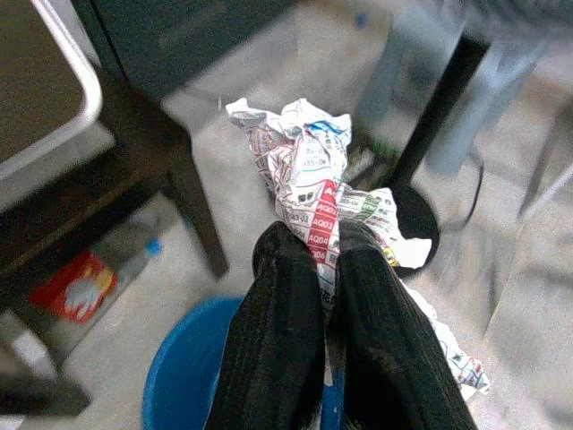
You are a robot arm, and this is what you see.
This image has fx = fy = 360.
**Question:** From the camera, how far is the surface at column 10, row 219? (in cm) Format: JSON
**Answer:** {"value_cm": 34.3}

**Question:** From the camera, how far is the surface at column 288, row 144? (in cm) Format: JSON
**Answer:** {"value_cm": 9.1}

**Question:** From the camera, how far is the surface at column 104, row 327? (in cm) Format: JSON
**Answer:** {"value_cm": 72.7}

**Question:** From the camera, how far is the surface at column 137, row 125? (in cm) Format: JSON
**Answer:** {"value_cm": 41.5}

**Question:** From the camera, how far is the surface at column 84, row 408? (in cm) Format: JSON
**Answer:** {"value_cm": 65.2}

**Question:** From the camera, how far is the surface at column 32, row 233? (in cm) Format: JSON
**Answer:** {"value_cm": 33.7}

